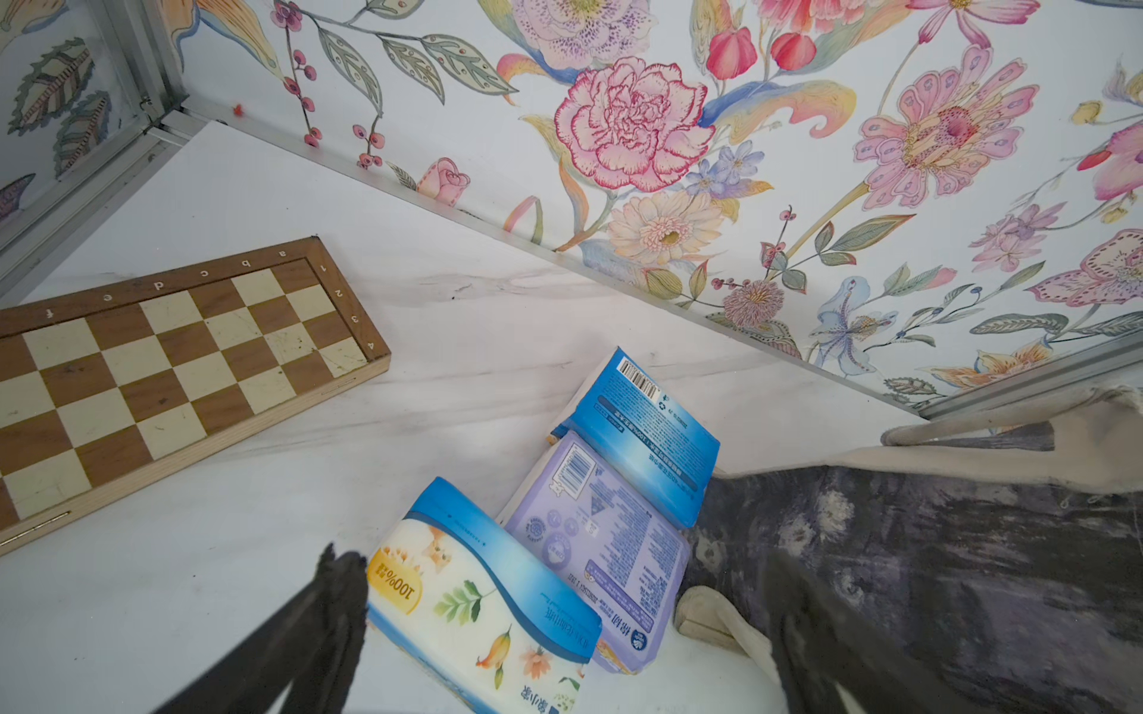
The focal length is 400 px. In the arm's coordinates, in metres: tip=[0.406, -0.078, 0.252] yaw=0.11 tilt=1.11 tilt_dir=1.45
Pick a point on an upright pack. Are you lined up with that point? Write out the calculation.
Upright pack: at (483, 606)
Where the gripper would land if lowered straight down: (443, 607)
Gap right in the picture ≈ 0.021 m
Gap up in the picture ≈ 0.001 m
Picture right, in the arm's axes = (cos(yaw), sin(yaw)) = (cos(0.11), sin(0.11)) = (0.994, 0.110)
Picture up, in the arm's axes = (-sin(yaw), cos(yaw)) = (-0.110, 0.994)
Move = gap right × picture right + gap up × picture up = 0.021 × (0.994, 0.110) + 0.001 × (-0.110, 0.994) = (0.021, 0.003) m
Goal = tip + move = (0.406, -0.078) + (0.021, 0.003) = (0.427, -0.075) m
Length of the move = √(0.021² + 0.003²) = 0.021 m
Lined up (within 0.02 m)? 0.021 ≥ 0.02, so no
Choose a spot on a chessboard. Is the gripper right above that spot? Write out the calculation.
Chessboard: at (173, 370)
Where the gripper would land if lowered straight down: (443, 607)
Gap right in the picture ≈ -0.178 m
Gap up in the picture ≈ 0.118 m
Picture right, in the arm's axes = (cos(yaw), sin(yaw)) = (cos(0.11), sin(0.11)) = (0.994, 0.110)
Picture up, in the arm's axes = (-sin(yaw), cos(yaw)) = (-0.110, 0.994)
Move = gap right × picture right + gap up × picture up = -0.178 × (0.994, 0.110) + 0.118 × (-0.110, 0.994) = (-0.190, 0.098) m
Goal = tip + move = (0.406, -0.078) + (-0.190, 0.098) = (0.216, 0.020) m
Length of the move = √((-0.190)² + 0.098²) = 0.214 m
Lined up (within 0.02 m)? 0.214 ≥ 0.02, so no
